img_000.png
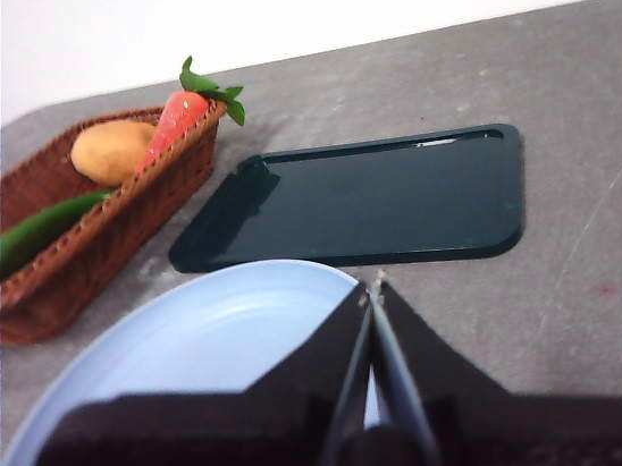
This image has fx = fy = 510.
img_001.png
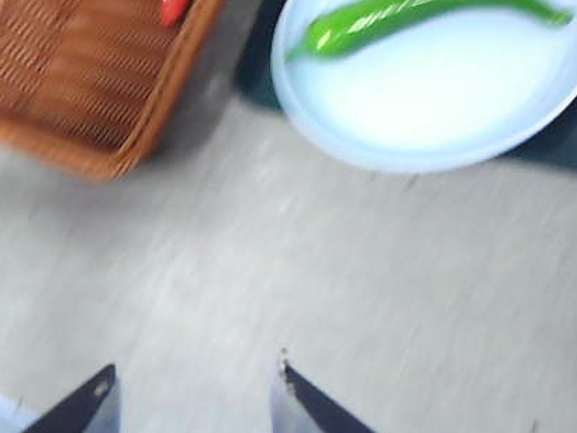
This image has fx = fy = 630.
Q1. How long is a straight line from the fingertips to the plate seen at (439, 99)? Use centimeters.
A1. 34.7 cm

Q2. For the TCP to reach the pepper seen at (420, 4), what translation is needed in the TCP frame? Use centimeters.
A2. Right 14.5 cm, up 7.6 cm, forward 32.7 cm

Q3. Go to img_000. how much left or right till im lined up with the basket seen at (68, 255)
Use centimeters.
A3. Left 19.5 cm

